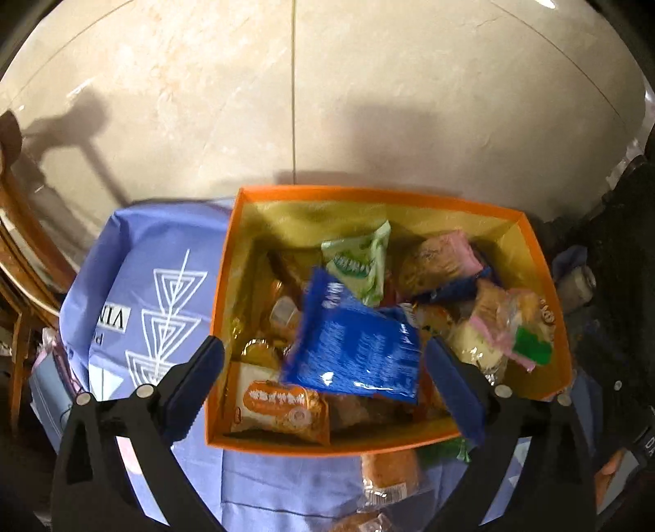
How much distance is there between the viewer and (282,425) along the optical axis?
0.149 meters

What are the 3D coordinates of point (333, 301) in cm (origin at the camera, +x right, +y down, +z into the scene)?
(0.7, 2.3, 18.2)

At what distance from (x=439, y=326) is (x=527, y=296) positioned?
99 millimetres

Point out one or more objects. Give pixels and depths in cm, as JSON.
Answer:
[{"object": "blue snack packet", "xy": [356, 348], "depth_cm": 16.7}, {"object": "orange box", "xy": [221, 319], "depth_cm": 16.9}]

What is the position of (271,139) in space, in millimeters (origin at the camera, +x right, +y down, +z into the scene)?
(-58, -145, 251)

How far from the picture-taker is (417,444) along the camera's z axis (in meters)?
0.125

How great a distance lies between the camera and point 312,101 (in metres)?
0.210

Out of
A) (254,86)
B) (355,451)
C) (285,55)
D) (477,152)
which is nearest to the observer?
(355,451)

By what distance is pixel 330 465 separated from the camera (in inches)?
8.02

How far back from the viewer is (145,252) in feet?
1.001

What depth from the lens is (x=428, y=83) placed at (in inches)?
7.12

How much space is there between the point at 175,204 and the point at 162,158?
0.070m

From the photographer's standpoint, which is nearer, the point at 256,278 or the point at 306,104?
the point at 306,104

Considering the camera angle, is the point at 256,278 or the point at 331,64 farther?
the point at 256,278

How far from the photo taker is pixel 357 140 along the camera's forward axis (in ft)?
0.830

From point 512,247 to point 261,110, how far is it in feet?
1.112

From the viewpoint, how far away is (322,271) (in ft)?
0.633

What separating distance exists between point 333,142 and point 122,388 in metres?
0.395
